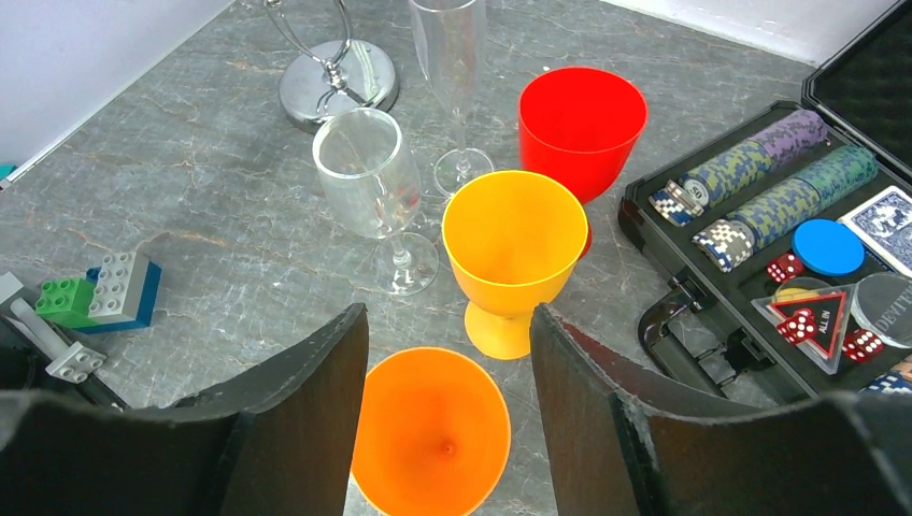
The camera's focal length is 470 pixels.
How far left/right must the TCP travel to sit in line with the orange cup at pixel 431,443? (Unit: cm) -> 1.3 centimeters left
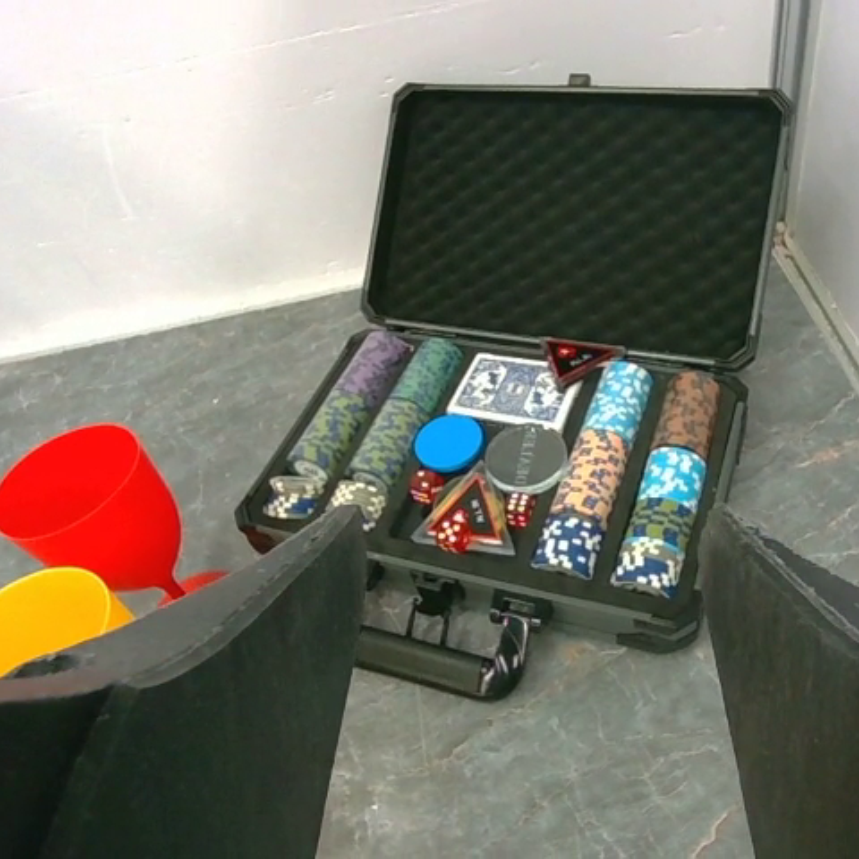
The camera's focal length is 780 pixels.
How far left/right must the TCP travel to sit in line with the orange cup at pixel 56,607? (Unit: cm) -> 25.5 centimeters left
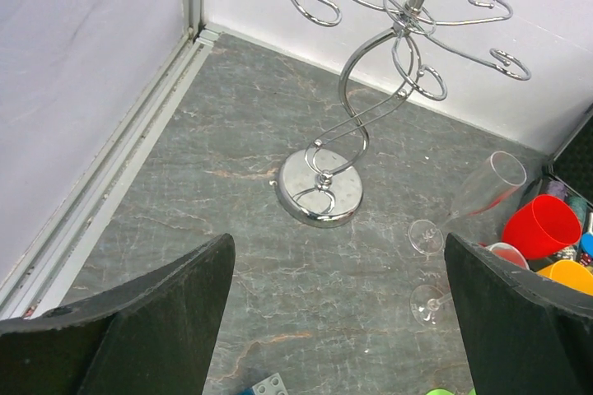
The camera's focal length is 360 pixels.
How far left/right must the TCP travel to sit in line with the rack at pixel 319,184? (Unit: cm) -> 3.8 centimeters left
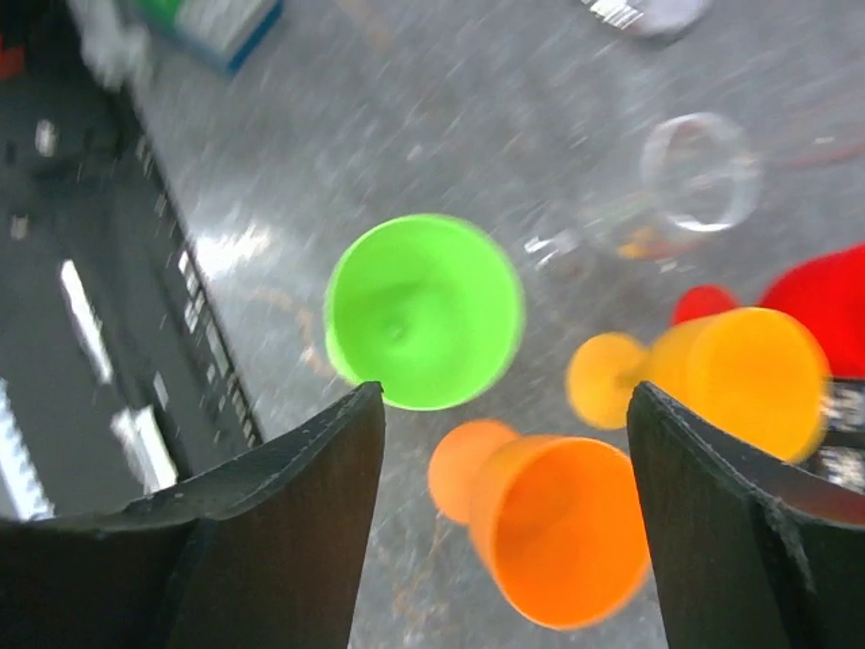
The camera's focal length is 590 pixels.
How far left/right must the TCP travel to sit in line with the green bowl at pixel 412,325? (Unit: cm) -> 5.3 centimeters left
